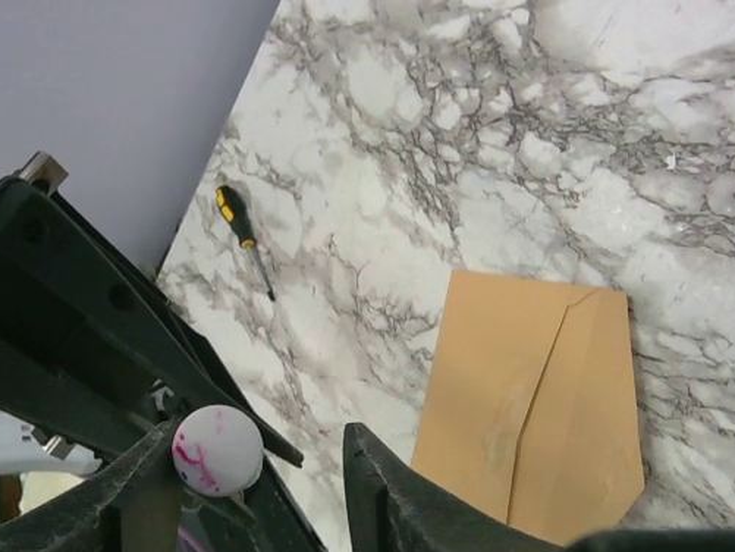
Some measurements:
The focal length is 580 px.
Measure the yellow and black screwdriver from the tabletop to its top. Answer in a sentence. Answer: I'd say 2.5 cm.
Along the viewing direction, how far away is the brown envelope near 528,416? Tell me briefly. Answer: About 39.5 cm.
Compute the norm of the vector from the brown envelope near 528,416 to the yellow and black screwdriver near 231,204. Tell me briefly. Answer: roughly 39.7 cm
